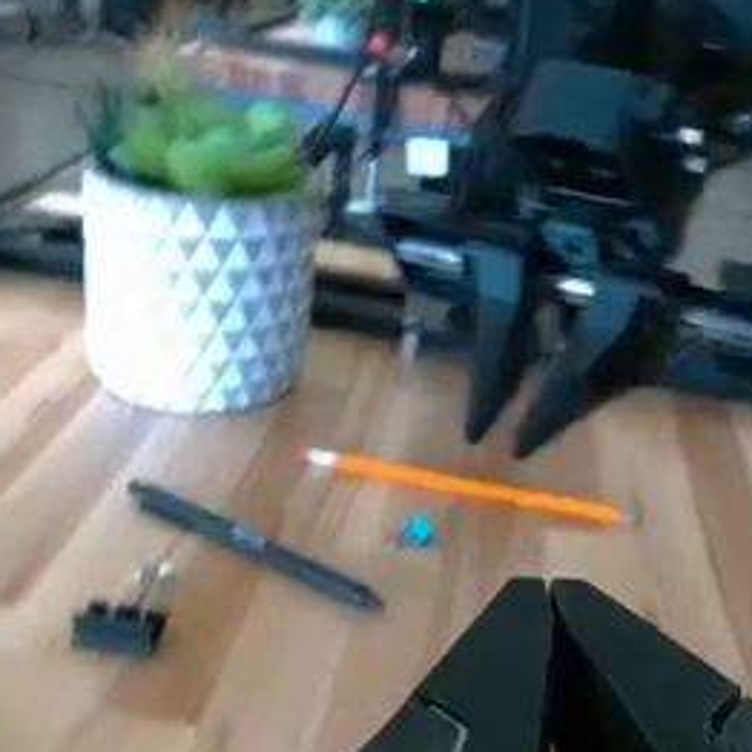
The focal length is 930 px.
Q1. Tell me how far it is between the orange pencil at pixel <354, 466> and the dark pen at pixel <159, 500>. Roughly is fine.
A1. 11 cm

